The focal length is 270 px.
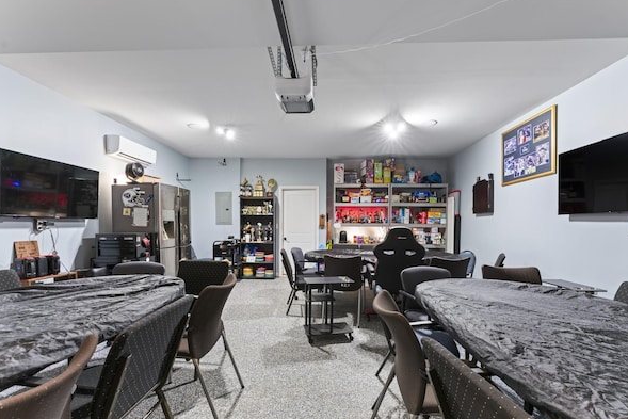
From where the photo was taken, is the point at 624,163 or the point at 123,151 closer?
the point at 624,163

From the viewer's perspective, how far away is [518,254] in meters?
3.59

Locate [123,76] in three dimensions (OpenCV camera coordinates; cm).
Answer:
(-190, -133, 270)

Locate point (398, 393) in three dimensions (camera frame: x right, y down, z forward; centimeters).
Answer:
(64, 140, 199)

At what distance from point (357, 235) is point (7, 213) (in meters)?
5.39

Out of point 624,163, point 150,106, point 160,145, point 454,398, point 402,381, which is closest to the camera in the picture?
point 454,398

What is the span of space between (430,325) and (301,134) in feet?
11.7

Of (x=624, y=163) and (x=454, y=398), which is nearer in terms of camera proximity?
(x=454, y=398)

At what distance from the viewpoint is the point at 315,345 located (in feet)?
9.14

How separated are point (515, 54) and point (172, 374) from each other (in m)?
4.02

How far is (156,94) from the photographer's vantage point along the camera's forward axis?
3.09m

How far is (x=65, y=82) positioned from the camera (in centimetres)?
285

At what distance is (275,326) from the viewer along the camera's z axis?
3.29m

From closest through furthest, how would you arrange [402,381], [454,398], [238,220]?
[454,398] → [402,381] → [238,220]

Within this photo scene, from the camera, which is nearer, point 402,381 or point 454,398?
point 454,398

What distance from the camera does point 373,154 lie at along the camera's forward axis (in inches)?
233

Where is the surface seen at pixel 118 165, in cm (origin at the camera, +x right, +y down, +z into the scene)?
(-303, -68, 420)

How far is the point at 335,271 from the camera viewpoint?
3.32 metres

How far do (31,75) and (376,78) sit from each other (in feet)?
11.4

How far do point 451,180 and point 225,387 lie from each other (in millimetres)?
5826

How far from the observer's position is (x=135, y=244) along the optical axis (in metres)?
3.62

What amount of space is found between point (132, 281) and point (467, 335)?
7.41 ft

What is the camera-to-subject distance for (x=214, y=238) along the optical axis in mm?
6239
